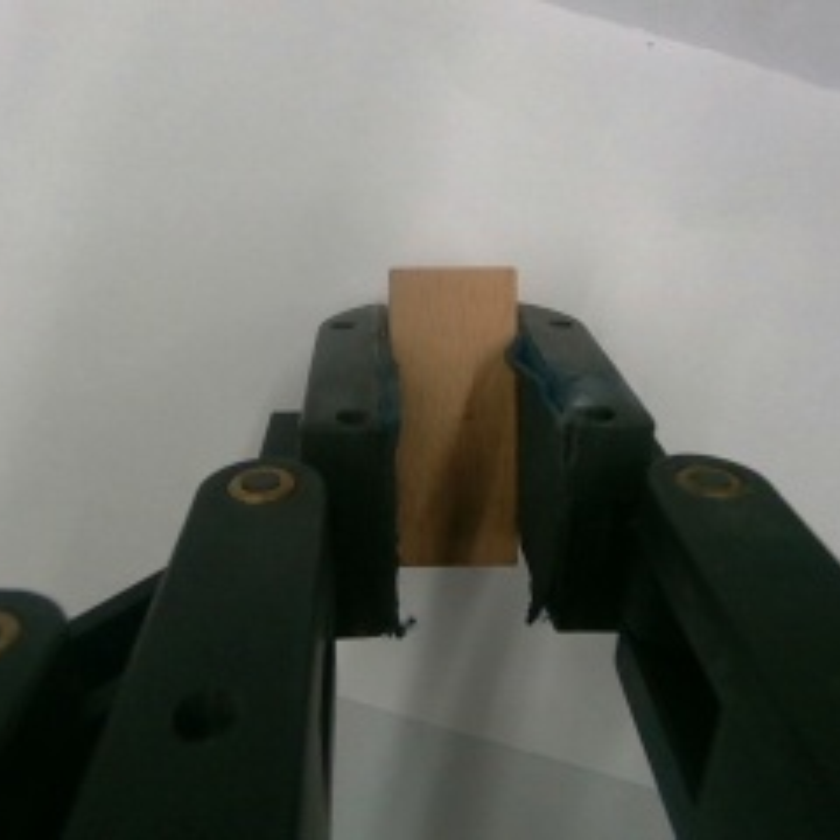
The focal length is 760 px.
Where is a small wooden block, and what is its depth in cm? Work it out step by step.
Pixel: (453, 306)
Opposite edges: (453, 271), (453, 565)
Size in the image = 565 - 271 = 294 px
Actual size ≈ 3.8 cm
Distance = focal length * actual size / size in the image = 760 * 3.8 / 294 = 9.8 cm
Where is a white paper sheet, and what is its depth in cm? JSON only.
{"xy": [197, 159], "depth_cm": 11.3}
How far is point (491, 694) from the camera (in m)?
0.113
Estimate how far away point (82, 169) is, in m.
0.113
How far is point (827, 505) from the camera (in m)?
0.113
